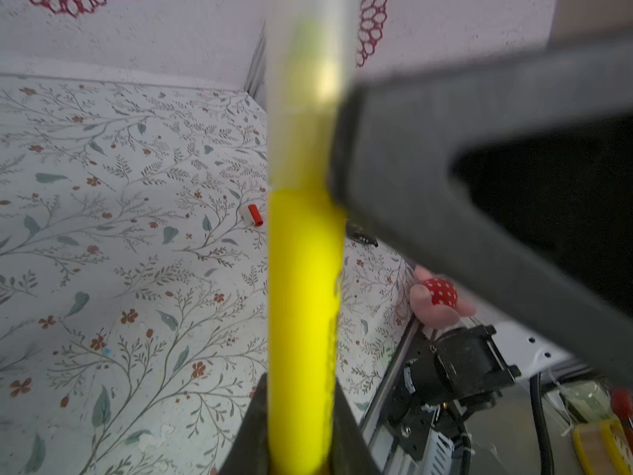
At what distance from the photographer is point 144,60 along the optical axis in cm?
55.4

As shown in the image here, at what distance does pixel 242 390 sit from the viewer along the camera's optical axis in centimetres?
30.8

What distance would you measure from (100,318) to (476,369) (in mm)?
446

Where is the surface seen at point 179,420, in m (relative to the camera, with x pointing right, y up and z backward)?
(-0.138, -0.172, -0.261)

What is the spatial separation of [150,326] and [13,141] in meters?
0.31

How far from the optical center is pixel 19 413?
206mm

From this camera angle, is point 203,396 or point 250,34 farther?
point 250,34

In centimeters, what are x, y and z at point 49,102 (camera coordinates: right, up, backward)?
(-42.5, 20.2, -39.3)

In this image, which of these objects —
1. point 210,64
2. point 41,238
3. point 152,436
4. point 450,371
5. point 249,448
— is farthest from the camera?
point 210,64

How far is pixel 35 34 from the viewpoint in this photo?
0.41 metres

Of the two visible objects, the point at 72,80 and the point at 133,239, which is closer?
the point at 133,239

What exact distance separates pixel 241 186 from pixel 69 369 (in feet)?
1.19

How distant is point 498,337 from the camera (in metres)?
0.36

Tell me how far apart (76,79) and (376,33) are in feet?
2.01

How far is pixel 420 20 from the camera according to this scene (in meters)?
0.55

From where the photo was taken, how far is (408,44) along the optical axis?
577mm

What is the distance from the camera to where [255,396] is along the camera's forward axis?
0.08 meters

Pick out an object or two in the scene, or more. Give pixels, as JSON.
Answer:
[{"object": "slim yellow plastic marker pen", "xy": [302, 287]}]
